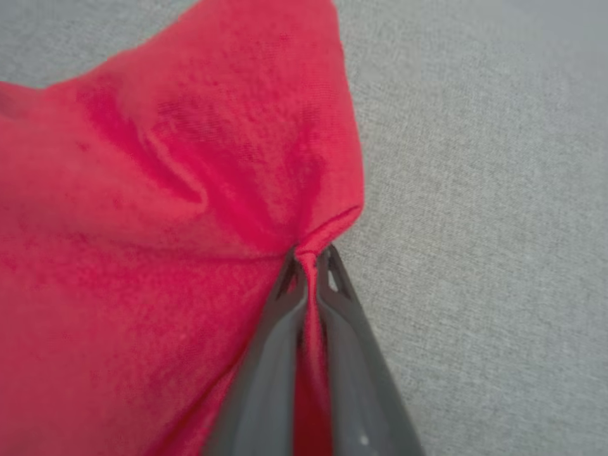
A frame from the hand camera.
is pixel (382, 57) closer than 5 inches to the camera

No.

Is it the case that pixel (605, 68) is closer to the camera than pixel (387, 228)?

No.

camera to pixel (381, 182) distance pls
Answer in a sentence.

The z-distance from the camera to pixel (381, 182) is 5.8 inches.

Depth comparison between pixel (377, 168) and pixel (372, 20): which is farther? Answer in a sentence.

Measured from the camera, the farther of pixel (377, 168) and pixel (372, 20) is pixel (372, 20).

